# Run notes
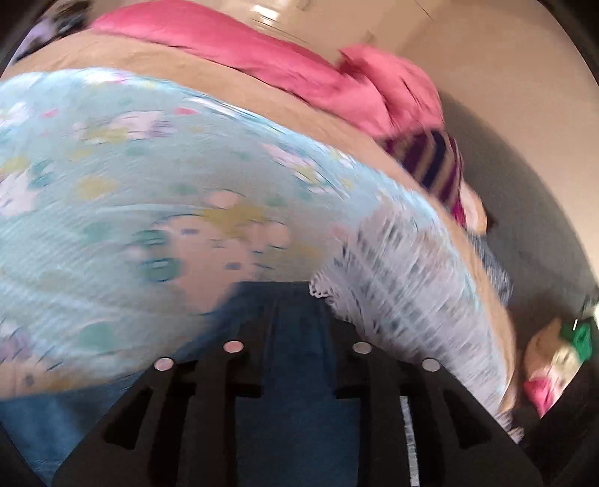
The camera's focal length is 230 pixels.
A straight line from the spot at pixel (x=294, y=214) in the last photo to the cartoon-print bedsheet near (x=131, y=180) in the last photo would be 6.5 in long.
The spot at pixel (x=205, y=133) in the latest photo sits 9.6 in from the camera.
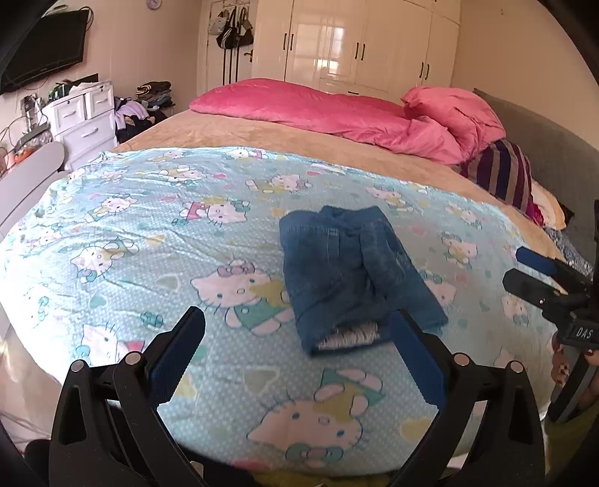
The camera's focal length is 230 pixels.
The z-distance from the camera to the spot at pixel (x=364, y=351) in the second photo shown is 8.5 in.
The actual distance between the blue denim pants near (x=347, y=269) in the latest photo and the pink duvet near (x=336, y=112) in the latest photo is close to 33.1 in.
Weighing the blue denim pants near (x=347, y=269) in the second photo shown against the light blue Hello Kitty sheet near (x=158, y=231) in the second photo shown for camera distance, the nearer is the blue denim pants.
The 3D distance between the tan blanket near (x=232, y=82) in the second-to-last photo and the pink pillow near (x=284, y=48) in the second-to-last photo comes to 13.8 in.
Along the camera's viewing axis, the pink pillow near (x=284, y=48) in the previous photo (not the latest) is 22.5 in out.
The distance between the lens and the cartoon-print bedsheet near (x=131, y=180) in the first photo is 6.0 in.
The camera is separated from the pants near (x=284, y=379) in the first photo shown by 4.6 in.
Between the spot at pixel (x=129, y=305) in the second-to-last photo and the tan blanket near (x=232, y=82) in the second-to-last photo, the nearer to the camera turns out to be the spot at pixel (x=129, y=305) in the second-to-last photo.
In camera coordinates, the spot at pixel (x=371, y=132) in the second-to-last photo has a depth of 30.6 in.
